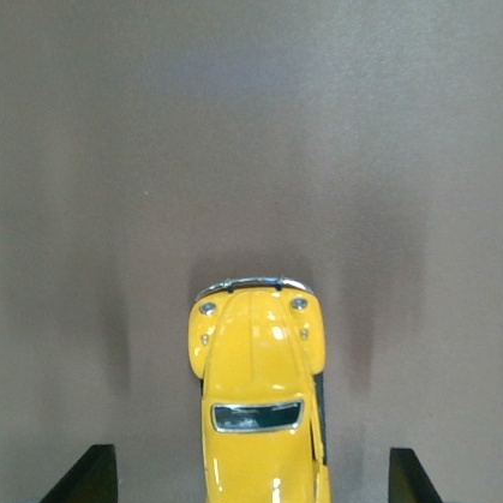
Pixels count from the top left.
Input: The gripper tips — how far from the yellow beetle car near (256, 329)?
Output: 0.051 m away.
